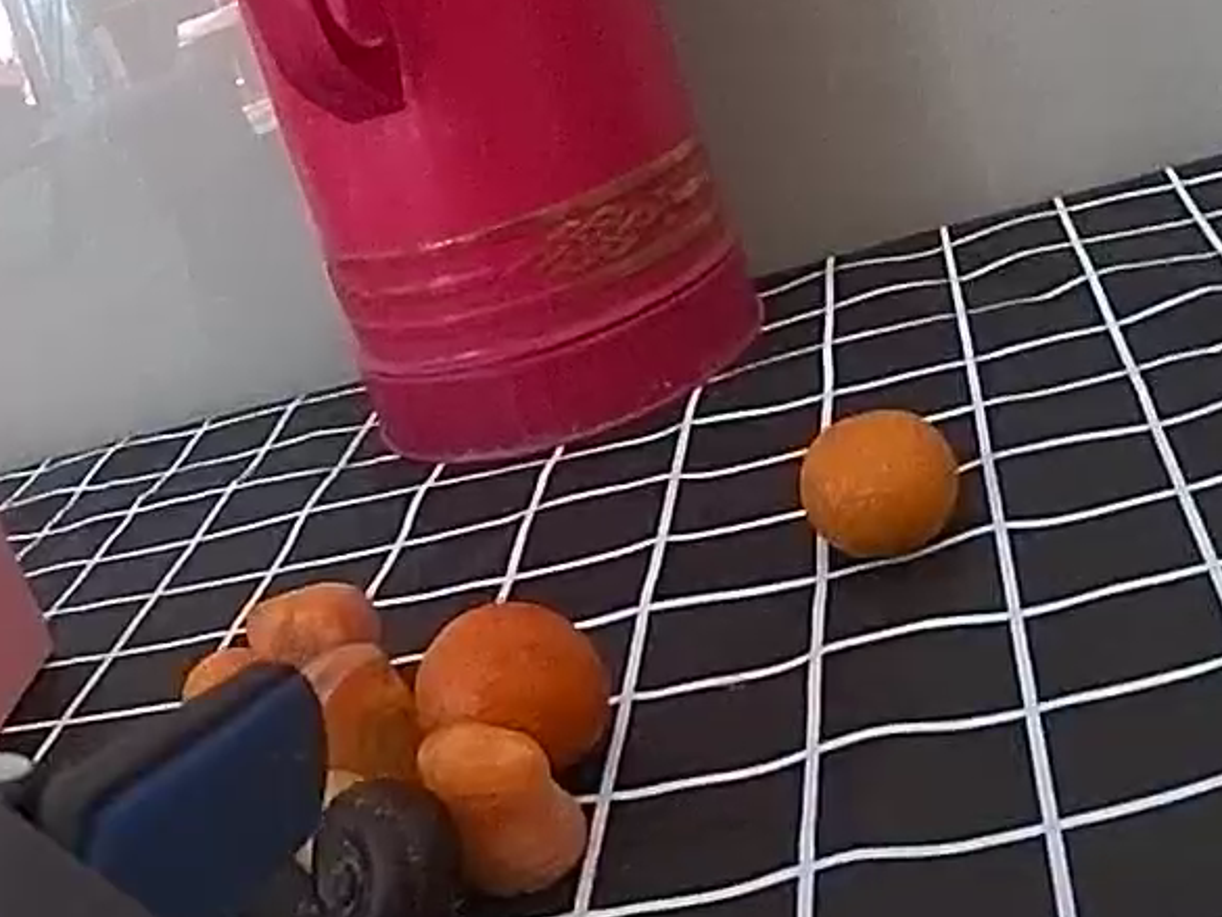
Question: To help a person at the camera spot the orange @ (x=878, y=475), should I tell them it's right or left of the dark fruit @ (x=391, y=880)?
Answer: right

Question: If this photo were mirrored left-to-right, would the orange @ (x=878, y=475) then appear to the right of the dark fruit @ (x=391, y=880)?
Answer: no

